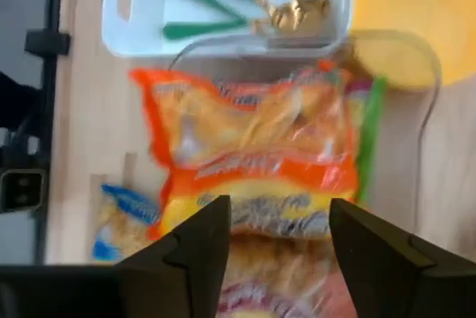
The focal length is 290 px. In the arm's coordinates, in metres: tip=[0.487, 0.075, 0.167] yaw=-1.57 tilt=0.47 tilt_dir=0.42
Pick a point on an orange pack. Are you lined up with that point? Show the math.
Orange pack: at (255, 145)
Where the gripper would land: (293, 199)
Gap right in the picture ≈ -0.021 m
Gap up in the picture ≈ 0.030 m
Picture right, in the arm's axes = (cos(yaw), sin(yaw)) = (cos(-1.57), sin(-1.57)) = (0.001, -1.000)
Picture up, in the arm's axes = (-sin(yaw), cos(yaw)) = (1.000, 0.001)
Move = gap right · picture right + gap up · picture up = -0.021 · (0.001, -1.000) + 0.030 · (1.000, 0.001) = (0.030, 0.021) m
Target = tip + move = (0.487, 0.075) + (0.030, 0.021) = (0.517, 0.096) m
Distance to move = √(0.030² + 0.021²) = 0.037 m
Lined up (within 0.02 m)? 0.037 ≥ 0.02, so no
